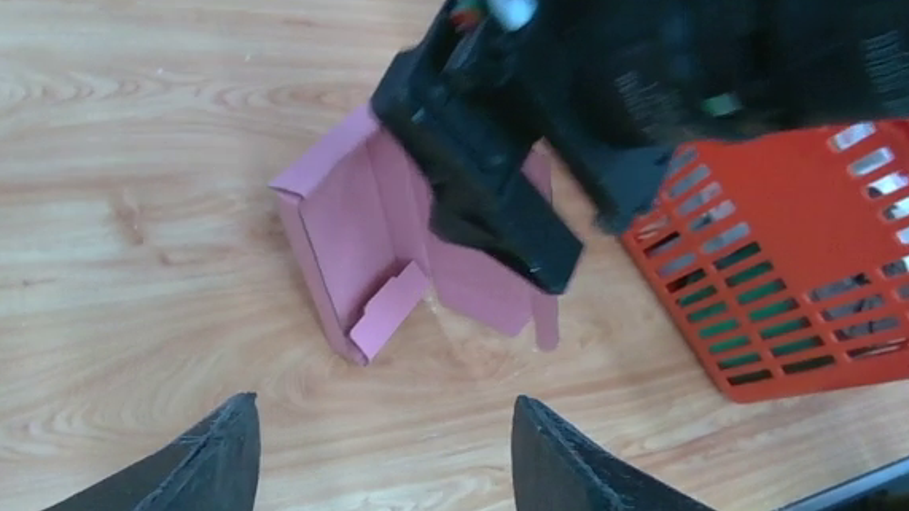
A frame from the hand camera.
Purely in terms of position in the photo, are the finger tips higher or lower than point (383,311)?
Lower

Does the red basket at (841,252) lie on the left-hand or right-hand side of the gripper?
Right

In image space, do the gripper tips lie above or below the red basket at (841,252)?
Below

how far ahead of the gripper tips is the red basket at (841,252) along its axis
Roughly 22.0 cm

